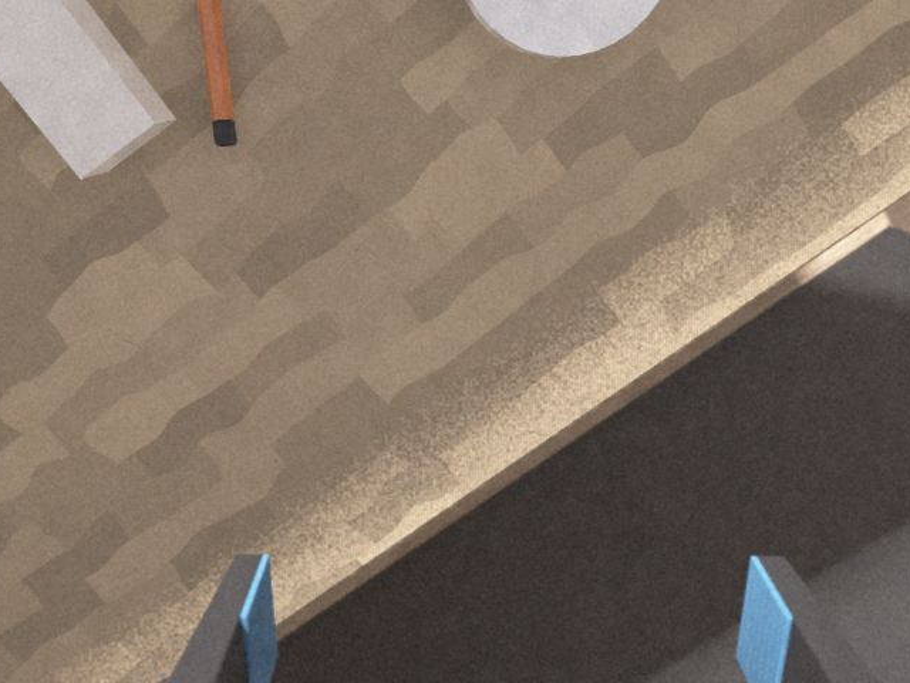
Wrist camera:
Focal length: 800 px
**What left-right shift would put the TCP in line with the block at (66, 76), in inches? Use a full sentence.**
To line the gripper up with the block at (66, 76), it needs to move 5.0 inches left.

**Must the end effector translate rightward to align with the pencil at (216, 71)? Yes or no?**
no

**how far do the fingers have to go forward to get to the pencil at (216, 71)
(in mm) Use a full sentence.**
The forward distance from the fingertips along the approach axis to the pencil at (216, 71) is 151 millimeters.

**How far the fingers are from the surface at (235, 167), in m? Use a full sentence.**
The surface at (235, 167) sits 0.188 meters from the gripper's fingertips.

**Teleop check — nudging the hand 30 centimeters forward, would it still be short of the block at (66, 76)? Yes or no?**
no

